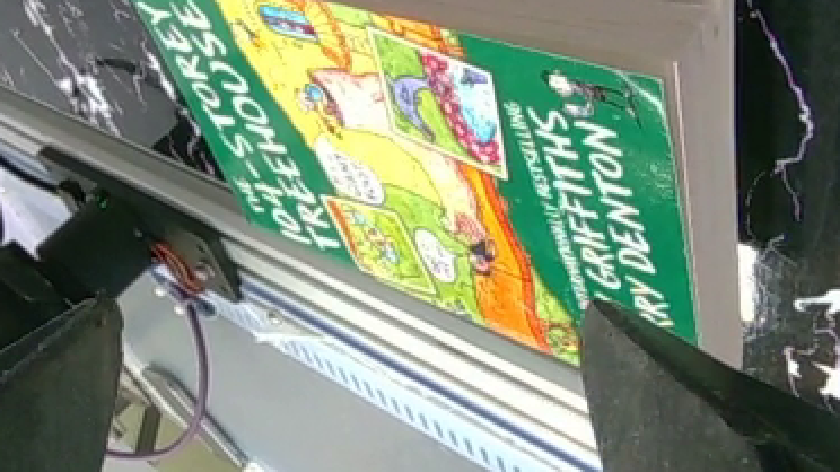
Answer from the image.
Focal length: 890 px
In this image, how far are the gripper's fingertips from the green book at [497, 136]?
It measures 83 millimetres.
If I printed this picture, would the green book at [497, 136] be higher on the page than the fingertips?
Yes.
